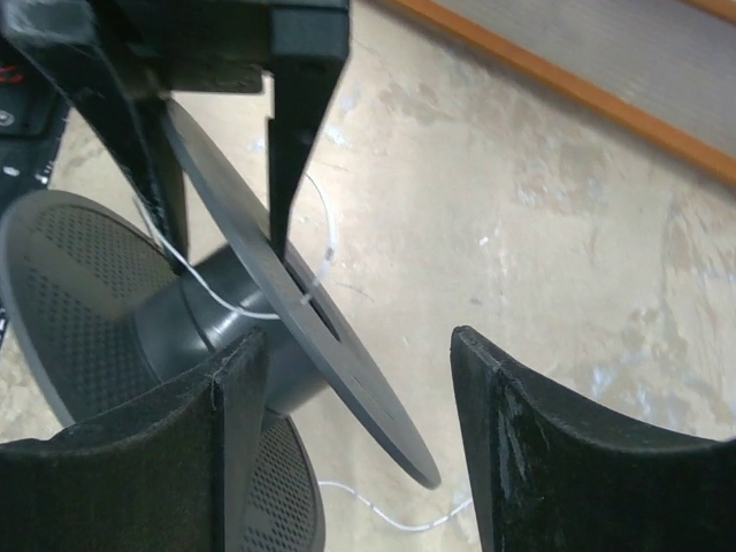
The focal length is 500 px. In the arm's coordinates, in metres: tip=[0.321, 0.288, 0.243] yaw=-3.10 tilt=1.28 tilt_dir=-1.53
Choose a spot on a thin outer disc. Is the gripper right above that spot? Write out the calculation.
Thin outer disc: pixel (248, 242)
Going straight down, the gripper lands at: (361, 365)
Error right in the image ≈ -0.033 m
Error up in the image ≈ 0.025 m
Image right, in the arm's axes = (cos(yaw), sin(yaw)) = (cos(-3.10), sin(-3.10)) = (-0.999, -0.042)
Image up, in the arm's axes = (-sin(yaw), cos(yaw)) = (0.042, -0.999)
Move = error right × image right + error up × image up = -0.033 × (-0.999, -0.042) + 0.025 × (0.042, -0.999) = (0.034, -0.024) m
New position = tip + move = (0.321, 0.288) + (0.034, -0.024) = (0.355, 0.264) m
Length of the move = √(0.034² + (-0.024)²) = 0.042 m
Lined up (within 0.02 m)? 0.042 ≥ 0.02, so no
